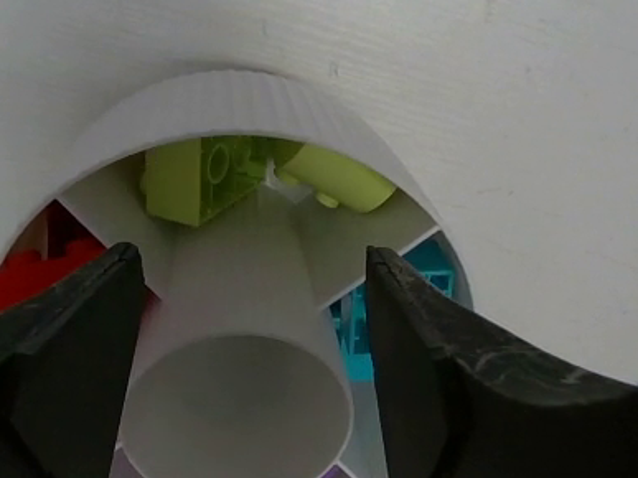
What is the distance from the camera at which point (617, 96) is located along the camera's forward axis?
275mm

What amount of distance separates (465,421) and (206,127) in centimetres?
10.9

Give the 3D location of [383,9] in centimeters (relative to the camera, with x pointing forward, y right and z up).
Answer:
(24.4, 2.5, 8.8)

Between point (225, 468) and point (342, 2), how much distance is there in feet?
0.55

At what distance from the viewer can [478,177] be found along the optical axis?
28.4cm

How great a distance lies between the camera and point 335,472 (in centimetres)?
23.5

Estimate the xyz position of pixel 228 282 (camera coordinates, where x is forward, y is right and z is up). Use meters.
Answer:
(0.181, -0.025, -0.012)

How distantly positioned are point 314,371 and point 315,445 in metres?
0.03

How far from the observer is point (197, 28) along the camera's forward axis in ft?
0.78

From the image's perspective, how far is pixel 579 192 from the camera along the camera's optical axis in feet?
0.97

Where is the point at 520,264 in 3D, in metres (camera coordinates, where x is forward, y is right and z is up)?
(0.309, 0.093, -0.011)

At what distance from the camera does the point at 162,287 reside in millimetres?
182

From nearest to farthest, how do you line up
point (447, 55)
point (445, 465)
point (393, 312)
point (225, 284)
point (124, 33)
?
point (445, 465)
point (393, 312)
point (225, 284)
point (124, 33)
point (447, 55)

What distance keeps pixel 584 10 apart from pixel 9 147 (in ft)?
0.77

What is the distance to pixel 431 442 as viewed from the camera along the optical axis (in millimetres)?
89

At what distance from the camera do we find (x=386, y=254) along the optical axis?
0.451ft

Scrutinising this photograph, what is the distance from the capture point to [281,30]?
24.3 centimetres

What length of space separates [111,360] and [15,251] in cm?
6.6

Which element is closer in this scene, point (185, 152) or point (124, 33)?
point (185, 152)

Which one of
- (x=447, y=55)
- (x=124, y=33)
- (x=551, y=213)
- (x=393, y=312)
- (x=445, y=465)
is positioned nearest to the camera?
(x=445, y=465)

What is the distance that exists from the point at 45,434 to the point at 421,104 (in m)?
0.21

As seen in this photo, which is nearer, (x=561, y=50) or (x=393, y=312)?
(x=393, y=312)

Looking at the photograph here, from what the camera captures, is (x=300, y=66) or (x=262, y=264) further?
(x=300, y=66)
